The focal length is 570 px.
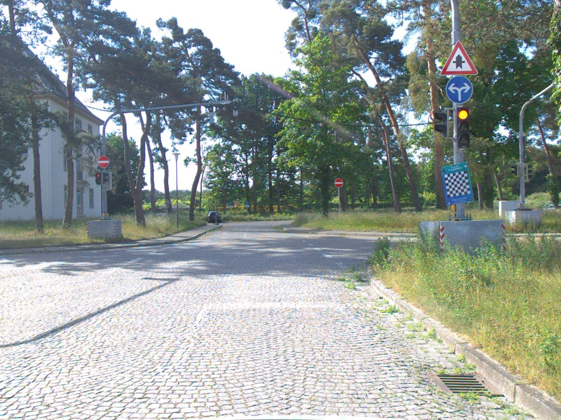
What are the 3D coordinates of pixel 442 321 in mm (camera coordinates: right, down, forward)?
(2136, 1396, 7486)

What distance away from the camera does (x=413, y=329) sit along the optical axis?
7484 mm

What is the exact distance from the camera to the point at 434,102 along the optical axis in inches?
1418

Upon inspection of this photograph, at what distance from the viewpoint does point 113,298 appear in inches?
409

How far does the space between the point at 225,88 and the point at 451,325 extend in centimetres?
5251

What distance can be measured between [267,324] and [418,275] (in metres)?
3.23

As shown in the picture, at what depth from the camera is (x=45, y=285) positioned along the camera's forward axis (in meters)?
13.0

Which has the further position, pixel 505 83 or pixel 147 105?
pixel 505 83

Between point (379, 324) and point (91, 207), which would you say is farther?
point (91, 207)

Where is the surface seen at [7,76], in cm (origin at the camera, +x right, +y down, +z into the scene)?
(-1247, -579, 2564)

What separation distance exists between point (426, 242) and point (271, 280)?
347cm

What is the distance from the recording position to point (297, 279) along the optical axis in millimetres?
12345

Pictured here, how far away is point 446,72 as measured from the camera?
1262cm

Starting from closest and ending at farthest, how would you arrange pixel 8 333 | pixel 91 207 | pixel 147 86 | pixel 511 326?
pixel 511 326 → pixel 8 333 → pixel 147 86 → pixel 91 207

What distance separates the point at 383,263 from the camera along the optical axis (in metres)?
12.6

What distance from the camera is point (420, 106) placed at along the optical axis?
116 ft

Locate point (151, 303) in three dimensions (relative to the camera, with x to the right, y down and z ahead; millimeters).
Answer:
(-2178, 1506, 9542)

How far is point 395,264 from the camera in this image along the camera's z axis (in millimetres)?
11172

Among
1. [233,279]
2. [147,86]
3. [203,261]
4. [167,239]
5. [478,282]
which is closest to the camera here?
[478,282]

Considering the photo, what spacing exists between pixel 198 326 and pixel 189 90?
2731 centimetres

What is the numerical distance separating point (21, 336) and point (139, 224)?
94.7 ft

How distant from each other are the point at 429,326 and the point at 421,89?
28.4 meters

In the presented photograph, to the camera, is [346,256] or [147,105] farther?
[147,105]
